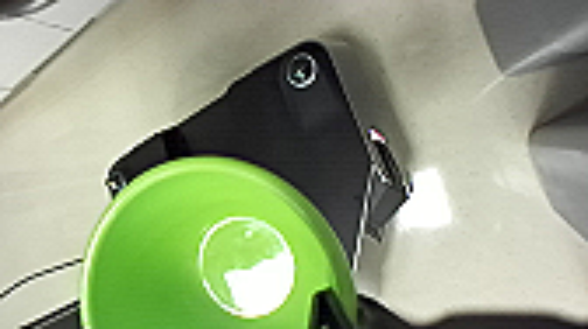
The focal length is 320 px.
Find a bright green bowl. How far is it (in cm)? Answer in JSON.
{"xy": [215, 253], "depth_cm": 18.3}
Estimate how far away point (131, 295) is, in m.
0.159
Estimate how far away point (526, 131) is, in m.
0.650
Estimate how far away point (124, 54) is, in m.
1.096
